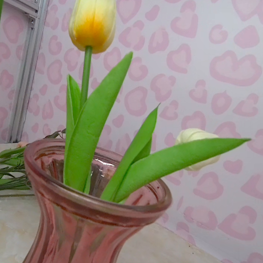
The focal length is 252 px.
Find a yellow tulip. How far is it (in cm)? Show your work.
Position in the image: (93, 18)
Endpoints: (72, 11), (115, 21)
Size in the image = √((115 - 72)² + (21 - 11)²) = 44 px
Real size ≈ 3.1 cm
Distance from the camera = focal length × real size / size in the image = 252 × 3.1 / 44 = 17.8 cm
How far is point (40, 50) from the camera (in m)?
0.833
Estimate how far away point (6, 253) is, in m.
0.377
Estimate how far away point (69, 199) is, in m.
0.125
